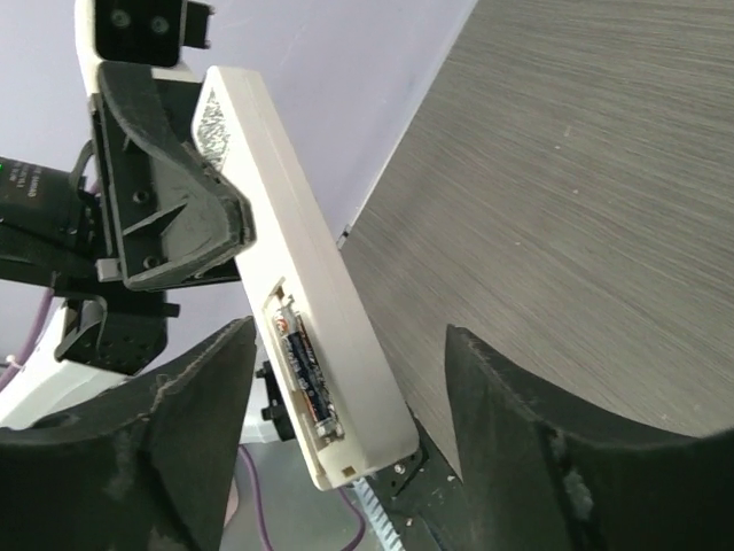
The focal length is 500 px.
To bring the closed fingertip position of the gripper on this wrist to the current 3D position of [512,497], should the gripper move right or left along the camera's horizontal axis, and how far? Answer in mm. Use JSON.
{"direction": "right", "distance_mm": 31}

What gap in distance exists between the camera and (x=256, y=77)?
7.15 inches

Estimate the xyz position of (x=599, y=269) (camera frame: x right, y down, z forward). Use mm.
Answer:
(200, -5, 430)

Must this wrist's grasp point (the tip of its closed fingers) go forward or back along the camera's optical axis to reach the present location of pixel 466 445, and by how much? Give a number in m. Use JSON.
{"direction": "back", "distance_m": 0.031}

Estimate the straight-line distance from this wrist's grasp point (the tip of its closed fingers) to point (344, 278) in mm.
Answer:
17

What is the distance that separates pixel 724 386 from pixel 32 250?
454mm

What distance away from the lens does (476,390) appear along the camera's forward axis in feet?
0.357

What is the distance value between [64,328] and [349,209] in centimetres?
52.2

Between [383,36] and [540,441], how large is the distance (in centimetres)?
71.7

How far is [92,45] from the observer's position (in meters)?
0.235

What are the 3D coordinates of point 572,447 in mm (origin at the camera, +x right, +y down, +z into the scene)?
(26, 22, 62)

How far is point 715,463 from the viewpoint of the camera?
0.043m

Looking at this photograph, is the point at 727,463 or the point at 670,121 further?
the point at 670,121

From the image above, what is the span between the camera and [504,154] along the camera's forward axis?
545 millimetres

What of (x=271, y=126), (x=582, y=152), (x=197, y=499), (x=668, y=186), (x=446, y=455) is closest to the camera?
(x=197, y=499)

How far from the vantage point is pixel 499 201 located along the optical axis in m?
0.533

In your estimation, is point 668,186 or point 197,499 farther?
point 668,186

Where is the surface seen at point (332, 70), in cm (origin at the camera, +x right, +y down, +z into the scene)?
(-4.9, -28.4, 68.8)

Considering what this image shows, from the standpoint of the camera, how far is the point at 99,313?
0.330 metres

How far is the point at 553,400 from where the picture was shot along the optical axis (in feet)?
0.292

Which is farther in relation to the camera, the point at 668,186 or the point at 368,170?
the point at 368,170

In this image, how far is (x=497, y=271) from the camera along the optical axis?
0.514 metres

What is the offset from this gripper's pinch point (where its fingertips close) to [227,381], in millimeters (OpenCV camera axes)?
(-28, 8, -32)

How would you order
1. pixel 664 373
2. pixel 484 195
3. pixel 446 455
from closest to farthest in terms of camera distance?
pixel 664 373
pixel 446 455
pixel 484 195

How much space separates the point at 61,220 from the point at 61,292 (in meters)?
0.047

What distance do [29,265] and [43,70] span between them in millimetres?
377

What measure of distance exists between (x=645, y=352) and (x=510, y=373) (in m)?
0.341
